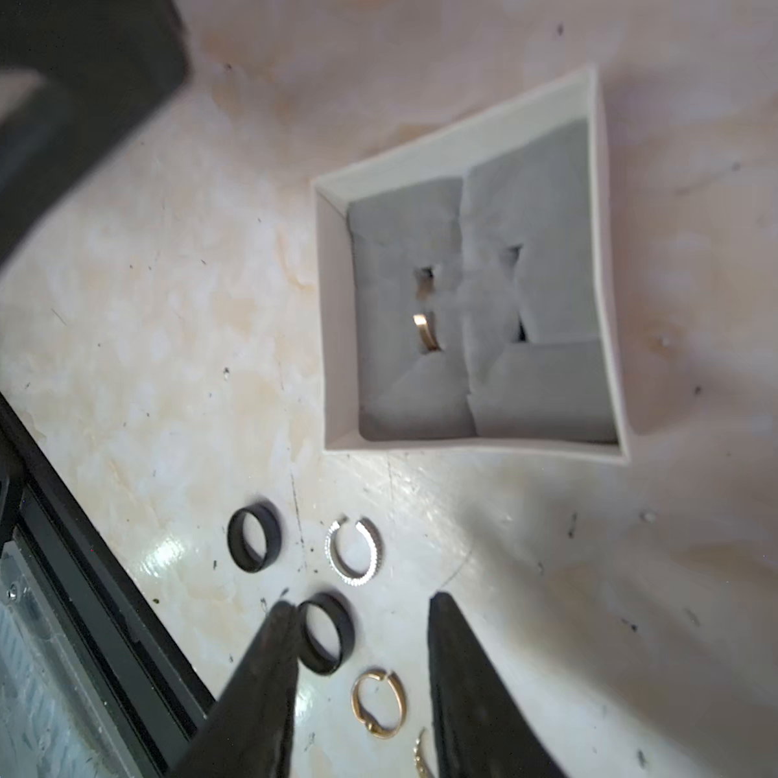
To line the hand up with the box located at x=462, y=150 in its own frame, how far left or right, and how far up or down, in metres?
Right: 0.025 m / up: 0.086 m.
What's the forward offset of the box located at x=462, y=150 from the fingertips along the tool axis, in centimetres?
6.1 cm.
